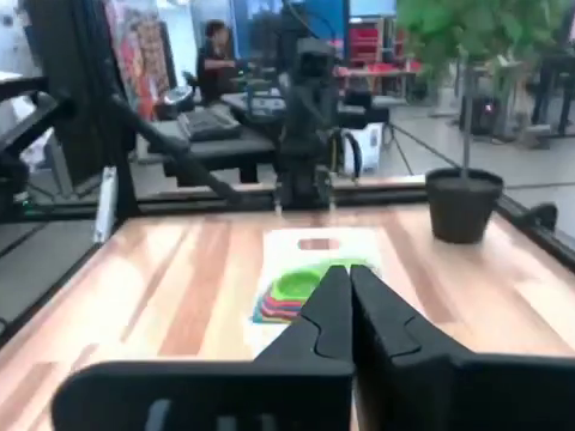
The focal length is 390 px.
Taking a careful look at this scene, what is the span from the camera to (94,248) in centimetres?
68.3

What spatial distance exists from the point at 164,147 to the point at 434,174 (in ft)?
1.657

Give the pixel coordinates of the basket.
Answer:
[319,278]

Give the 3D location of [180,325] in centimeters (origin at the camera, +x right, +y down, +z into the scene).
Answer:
(-12.8, 13.2, 47.0)

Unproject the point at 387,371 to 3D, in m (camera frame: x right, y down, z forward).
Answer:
(0.017, 0.026, 0.064)

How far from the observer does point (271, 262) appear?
1.615 feet

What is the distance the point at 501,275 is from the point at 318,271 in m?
0.285

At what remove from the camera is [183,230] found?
0.734 m

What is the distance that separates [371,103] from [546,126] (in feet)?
14.787

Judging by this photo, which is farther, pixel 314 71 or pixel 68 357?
pixel 314 71

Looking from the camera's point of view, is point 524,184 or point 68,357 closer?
point 68,357

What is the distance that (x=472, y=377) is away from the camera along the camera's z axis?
0.038m

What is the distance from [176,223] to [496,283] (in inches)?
22.32

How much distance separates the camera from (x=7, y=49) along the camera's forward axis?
3361 mm

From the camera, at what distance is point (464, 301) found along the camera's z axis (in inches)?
18.91

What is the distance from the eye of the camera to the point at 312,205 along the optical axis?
796 millimetres

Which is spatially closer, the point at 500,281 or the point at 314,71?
the point at 500,281

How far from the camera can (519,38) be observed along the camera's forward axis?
477 mm
